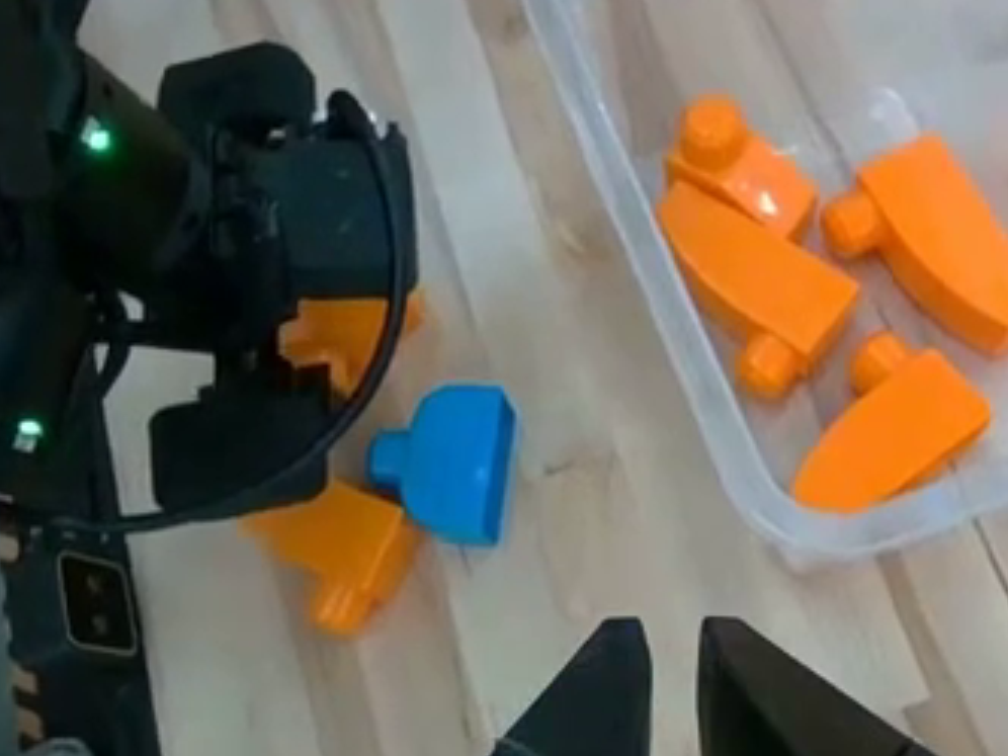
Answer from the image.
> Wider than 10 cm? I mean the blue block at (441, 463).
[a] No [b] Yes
a
